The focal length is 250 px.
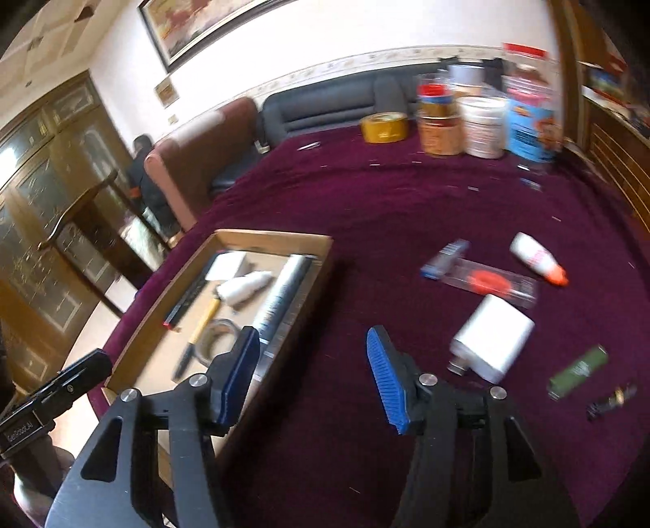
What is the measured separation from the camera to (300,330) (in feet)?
0.752

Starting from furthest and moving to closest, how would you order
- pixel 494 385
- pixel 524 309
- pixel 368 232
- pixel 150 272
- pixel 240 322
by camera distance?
pixel 150 272 → pixel 368 232 → pixel 240 322 → pixel 524 309 → pixel 494 385

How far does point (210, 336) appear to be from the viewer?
0.256 meters

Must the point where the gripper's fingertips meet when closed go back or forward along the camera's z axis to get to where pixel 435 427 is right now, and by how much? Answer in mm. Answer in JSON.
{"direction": "back", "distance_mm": 78}

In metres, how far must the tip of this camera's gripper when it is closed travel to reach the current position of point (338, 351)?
0.093

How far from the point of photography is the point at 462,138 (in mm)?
343

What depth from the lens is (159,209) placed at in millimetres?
1283

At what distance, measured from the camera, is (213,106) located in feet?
5.526

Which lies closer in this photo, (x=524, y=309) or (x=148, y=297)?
(x=524, y=309)

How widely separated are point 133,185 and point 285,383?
157.1 centimetres

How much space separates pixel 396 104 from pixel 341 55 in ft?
1.765

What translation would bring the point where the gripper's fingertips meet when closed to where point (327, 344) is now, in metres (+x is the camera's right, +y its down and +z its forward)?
(0.013, 0.034, 0.091)

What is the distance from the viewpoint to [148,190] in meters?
1.203

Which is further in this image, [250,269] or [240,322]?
[250,269]

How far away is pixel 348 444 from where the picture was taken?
0.153 metres

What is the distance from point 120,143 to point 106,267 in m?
1.520

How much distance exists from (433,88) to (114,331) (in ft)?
2.267

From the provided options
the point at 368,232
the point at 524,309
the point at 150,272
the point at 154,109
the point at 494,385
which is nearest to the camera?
the point at 494,385

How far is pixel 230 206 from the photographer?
1.571ft

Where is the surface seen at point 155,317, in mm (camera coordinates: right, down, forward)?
(-209, 67, 283)

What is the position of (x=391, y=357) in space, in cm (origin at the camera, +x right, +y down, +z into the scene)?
(3.1, 3.5, 9.1)

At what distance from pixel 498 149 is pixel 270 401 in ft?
1.665

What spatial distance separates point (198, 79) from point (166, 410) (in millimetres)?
2353

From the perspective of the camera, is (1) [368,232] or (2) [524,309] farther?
(1) [368,232]

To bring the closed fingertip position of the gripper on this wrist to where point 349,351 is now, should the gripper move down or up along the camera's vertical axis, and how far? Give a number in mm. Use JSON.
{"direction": "down", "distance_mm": 36}

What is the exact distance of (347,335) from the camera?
0.721 ft

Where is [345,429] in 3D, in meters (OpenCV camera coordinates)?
(0.026, 0.124, 0.162)
